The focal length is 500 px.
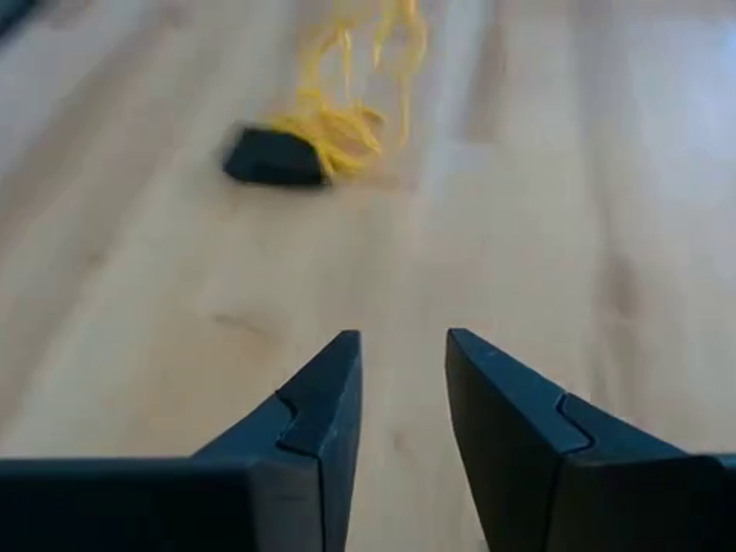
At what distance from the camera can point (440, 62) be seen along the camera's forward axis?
1.090 ft

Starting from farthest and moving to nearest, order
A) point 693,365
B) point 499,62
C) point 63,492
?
point 499,62 > point 693,365 > point 63,492

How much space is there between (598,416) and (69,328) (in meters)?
0.208

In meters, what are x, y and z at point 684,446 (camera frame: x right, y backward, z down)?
(0.126, -0.198, 0.068)

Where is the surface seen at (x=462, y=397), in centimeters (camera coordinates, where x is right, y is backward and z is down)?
(1.8, -9.4, 2.3)

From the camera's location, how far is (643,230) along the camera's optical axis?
0.260 m

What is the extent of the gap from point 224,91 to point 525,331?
0.728ft

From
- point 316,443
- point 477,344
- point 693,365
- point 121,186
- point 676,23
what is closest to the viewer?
point 316,443

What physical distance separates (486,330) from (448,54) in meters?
0.210

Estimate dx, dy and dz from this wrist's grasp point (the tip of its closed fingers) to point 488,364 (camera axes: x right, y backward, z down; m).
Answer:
(0.011, 0.022, -0.003)

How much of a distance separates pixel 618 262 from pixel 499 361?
189mm

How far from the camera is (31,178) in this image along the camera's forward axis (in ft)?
0.820

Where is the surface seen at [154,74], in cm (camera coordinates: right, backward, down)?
(-13.1, -30.3, -12.4)

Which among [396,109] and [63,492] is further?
[396,109]

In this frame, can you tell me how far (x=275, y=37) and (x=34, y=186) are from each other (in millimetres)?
179

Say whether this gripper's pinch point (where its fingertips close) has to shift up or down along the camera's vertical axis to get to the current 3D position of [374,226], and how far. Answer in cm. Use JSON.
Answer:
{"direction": "up", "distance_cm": 4.3}

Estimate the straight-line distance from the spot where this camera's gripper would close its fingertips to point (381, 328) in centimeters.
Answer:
10.8

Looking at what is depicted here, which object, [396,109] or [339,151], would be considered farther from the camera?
[396,109]

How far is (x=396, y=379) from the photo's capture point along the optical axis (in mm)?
205

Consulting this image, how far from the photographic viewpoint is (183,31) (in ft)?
1.089

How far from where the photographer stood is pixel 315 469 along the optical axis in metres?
0.054

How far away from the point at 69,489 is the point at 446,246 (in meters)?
0.222

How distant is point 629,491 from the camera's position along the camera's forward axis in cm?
4.8

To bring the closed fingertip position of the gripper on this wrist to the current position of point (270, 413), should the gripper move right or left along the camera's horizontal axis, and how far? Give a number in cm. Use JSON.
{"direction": "left", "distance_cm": 2.3}

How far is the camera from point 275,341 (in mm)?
210

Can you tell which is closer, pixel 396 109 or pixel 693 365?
pixel 693 365

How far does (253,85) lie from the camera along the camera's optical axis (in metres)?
0.305
